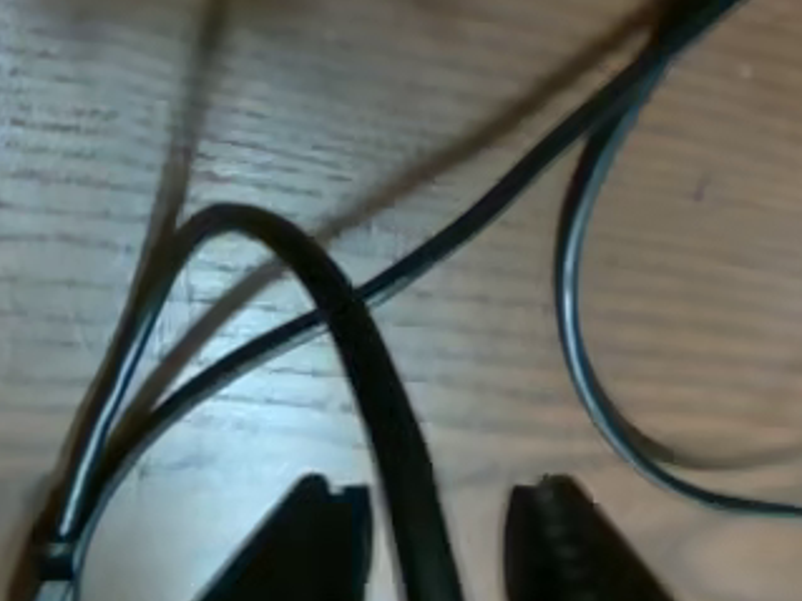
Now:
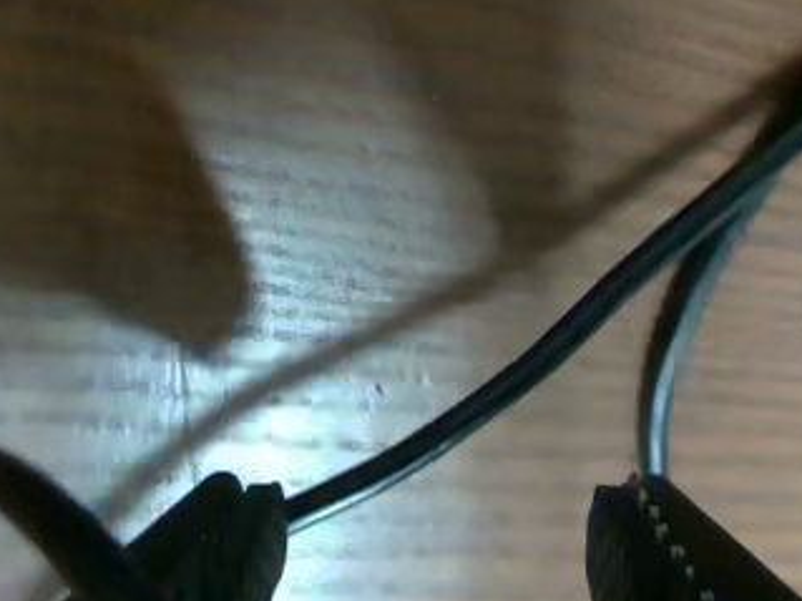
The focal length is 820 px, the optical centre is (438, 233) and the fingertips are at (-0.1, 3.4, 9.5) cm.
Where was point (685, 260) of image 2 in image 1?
[591, 137]
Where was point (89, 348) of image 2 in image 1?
[108, 183]
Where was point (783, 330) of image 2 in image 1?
[672, 207]
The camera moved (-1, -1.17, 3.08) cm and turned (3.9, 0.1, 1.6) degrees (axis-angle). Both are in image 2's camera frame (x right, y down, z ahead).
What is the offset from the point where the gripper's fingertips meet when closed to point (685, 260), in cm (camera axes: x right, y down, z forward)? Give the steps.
Same point in image 1: (591, 137)
Lens distortion: small
With the camera's turn undone = (591, 137) rotated by (-3.9, -0.1, -1.6) degrees = (587, 189)
Disparity in x = 587 − 685 = -98 px
Pixels from centre = 587 − 438 = 149 px
Depth = (focal length × move right − pixels from centre × move ahead) ÷ disparity = (820 × (-1) − 149 × 3.08) ÷ (-98) = (-820 − 458.92) ÷ (-98) = -1278.92 ÷ (-98) = 13.1 cm
Right of the camera = (x − centre x) × depth ÷ focal length = (685 − 438) × 13.1 ÷ 820 = 3.9 cm
Down from the camera = (y − centre y) × depth ÷ focal length = (260 − 233) × 13.1 ÷ 820 = 0.4 cm
From the fingertips = (right, down, depth) − fingertips = (3.9, 0.4, 13.1) − (-0.1, 3.4, 9.5) = (4.0, -3.0, 3.6) cm
Between the fingers? no
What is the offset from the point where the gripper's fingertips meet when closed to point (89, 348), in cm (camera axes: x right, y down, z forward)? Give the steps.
Same point in image 1: (108, 183)
Lens distortion: small
With the camera's turn undone = (108, 183) rotated by (-3.9, -0.1, -1.6) degrees = (106, 248)
Disparity in y = 248 − 348 = -100 px
Pixels from centre = 248 − 233 = 15 px
Depth = (focal length × move down − pixels from centre × move ahead) ÷ disparity = (820 × (-1.17) − 15 × 3.08) ÷ (-100) = (-959.4 − 46.2) ÷ (-100) = -1005.6 ÷ (-100) = 10.1 cm
Right of the camera = (x − centre x) × depth ÷ focal length = (89 − 438) × 10.1 ÷ 820 = -4.3 cm
Down from the camera = (y − centre y) × depth ÷ focal length = (348 − 233) × 10.1 ÷ 820 = 1.4 cm
From the fingertips = (right, down, depth) − fingertips = (-4.3, 1.4, 10.1) − (-0.1, 3.4, 9.5) = (-4.2, -2.0, 0.6) cm
Between the fingers? maybe
